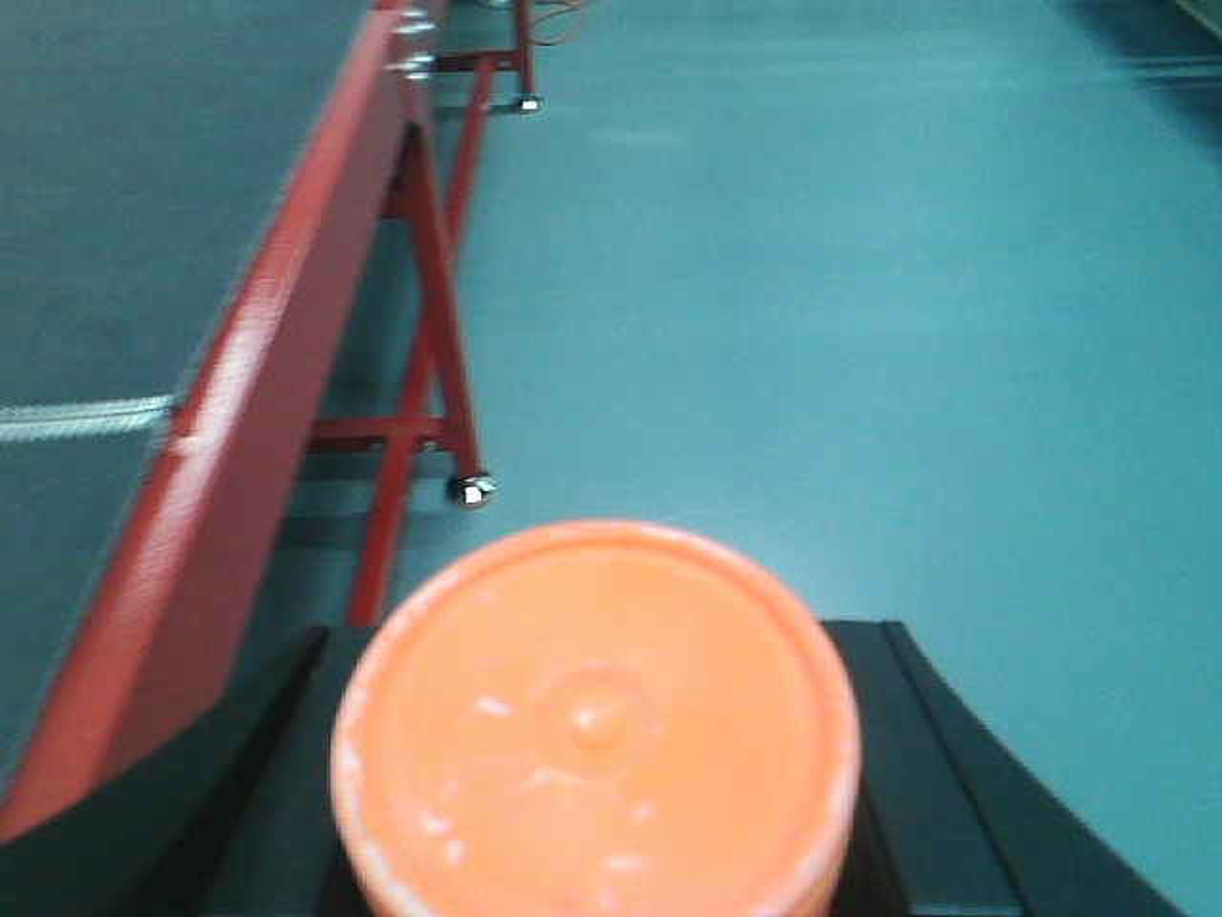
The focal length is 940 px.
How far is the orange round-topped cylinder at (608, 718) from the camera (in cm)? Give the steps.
Real size ≈ 4.9 cm
Edge pixels: (337, 718), (858, 718)
Size in the image = 858 - 337 = 521 px
Depth = focal length × real size / size in the image = 940 × 4.9 / 521 = 8.8 cm
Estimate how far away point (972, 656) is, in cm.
127.6
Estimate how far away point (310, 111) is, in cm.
82.9
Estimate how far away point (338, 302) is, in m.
0.781
